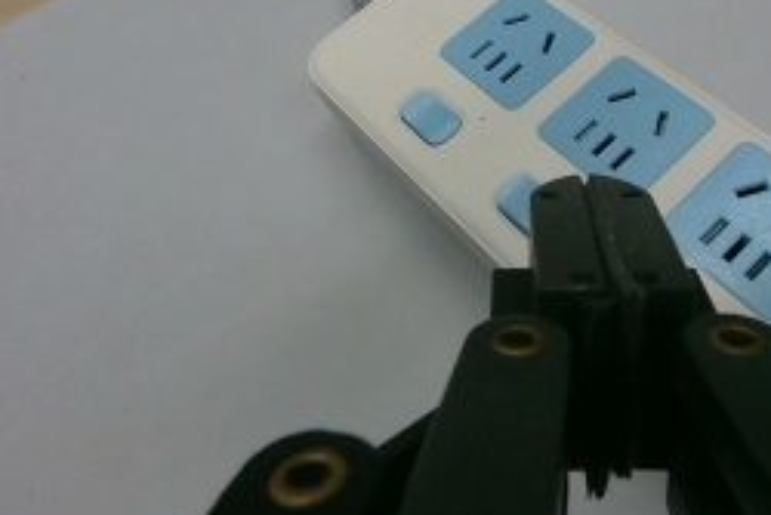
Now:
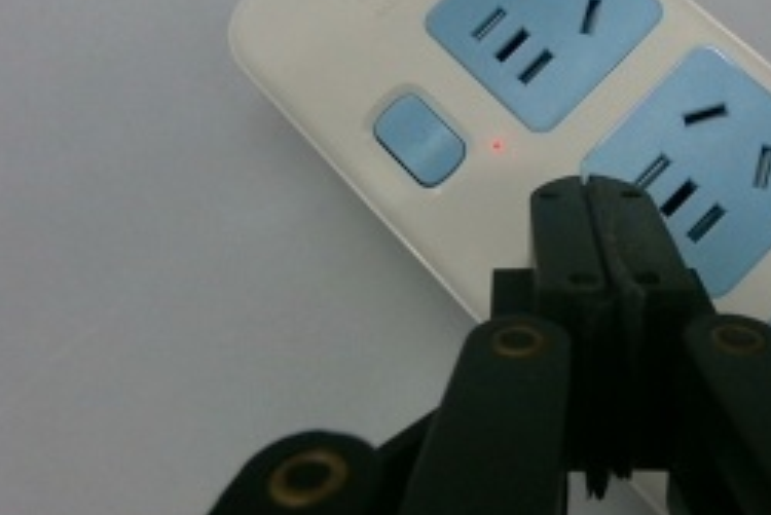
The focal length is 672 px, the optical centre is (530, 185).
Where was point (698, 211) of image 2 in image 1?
[617, 152]
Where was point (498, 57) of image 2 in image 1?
[486, 68]
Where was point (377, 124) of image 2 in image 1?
[403, 110]
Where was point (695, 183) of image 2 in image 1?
[615, 135]
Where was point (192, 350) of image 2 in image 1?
[246, 299]
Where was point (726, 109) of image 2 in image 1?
[636, 92]
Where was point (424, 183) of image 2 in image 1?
[431, 143]
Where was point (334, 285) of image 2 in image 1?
[360, 249]
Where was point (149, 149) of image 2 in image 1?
[233, 162]
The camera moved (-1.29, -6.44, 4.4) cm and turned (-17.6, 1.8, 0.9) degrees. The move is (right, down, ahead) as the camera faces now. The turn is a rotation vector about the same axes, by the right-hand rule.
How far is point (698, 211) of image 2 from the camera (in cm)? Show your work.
In image 1: (617, 152)
Lens distortion: small
With the camera's turn undone = (617, 152) rotated by (17.6, -1.8, -0.9) degrees = (598, -66)
Disparity in y = -66 - 211 = -277 px
Pixels from centre = -66 - 185 = -251 px
Depth = (focal length * move down - pixels from centre * move ahead) / disparity = (672 * (-6.44) - (-251) * 4.4) / (-277) = (-4327.68 - (-1104.4)) / (-277) = -3223.28 / (-277) = 11.6 cm
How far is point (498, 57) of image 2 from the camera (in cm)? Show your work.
In image 1: (486, 68)
Lens distortion: small
With the camera's turn undone = (486, 68) rotated by (17.6, -1.8, -0.9) degrees = (455, -164)
Disparity in y = -164 - 57 = -221 px
Pixels from centre = -164 - 185 = -349 px
Depth = (focal length * move down - pixels from centre * move ahead) / disparity = (672 * (-6.44) - (-349) * 4.4) / (-221) = (-4327.68 - (-1535.6)) / (-221) = -2792.08 / (-221) = 12.6 cm
